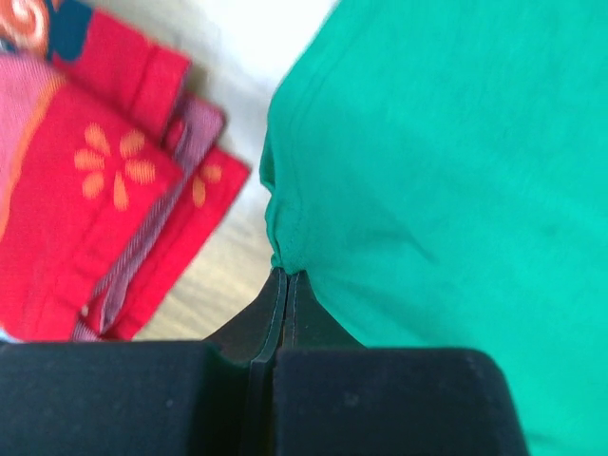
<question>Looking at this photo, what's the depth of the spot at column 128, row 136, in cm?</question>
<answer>~18.8 cm</answer>
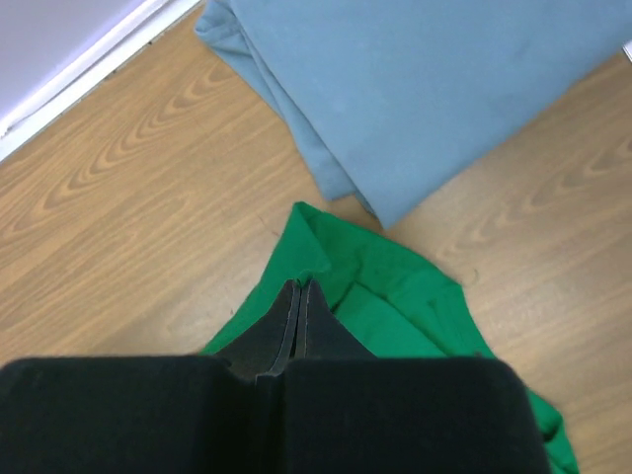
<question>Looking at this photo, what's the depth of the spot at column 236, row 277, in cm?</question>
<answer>~35.3 cm</answer>
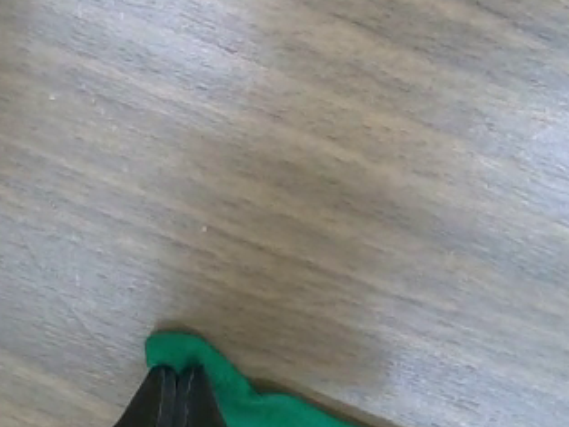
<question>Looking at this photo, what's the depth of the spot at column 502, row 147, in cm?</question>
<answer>~13.5 cm</answer>
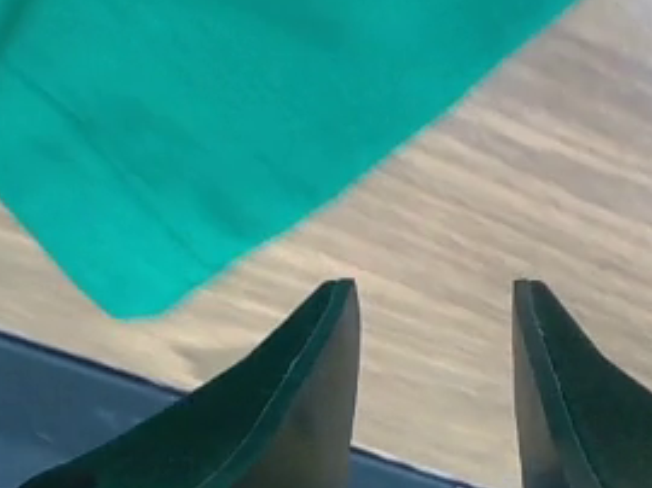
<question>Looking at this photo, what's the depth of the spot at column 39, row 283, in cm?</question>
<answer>~24.5 cm</answer>
